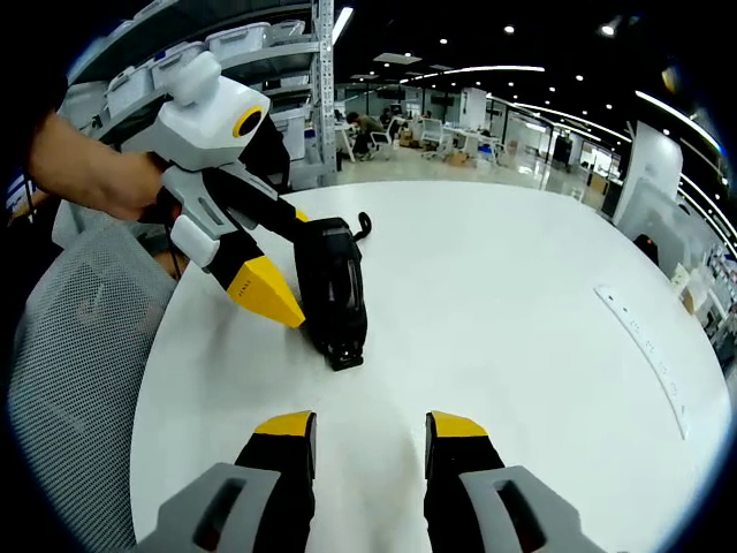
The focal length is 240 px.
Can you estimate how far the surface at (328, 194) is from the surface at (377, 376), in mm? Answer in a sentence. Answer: The distance separating the surface at (377, 376) and the surface at (328, 194) is roughly 405 mm.
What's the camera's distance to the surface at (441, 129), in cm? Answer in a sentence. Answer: Measured from the camera, the surface at (441, 129) is 356.4 cm away.
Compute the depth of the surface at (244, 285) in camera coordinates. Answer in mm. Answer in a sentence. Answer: Along the camera's viewing axis, the surface at (244, 285) is 115 mm out.
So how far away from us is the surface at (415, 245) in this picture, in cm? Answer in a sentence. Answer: The surface at (415, 245) is at a depth of 30.5 cm.
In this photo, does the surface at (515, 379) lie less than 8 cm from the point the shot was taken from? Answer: no
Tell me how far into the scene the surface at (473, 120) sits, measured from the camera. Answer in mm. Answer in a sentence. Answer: The surface at (473, 120) appears at a camera distance of 3983 mm.
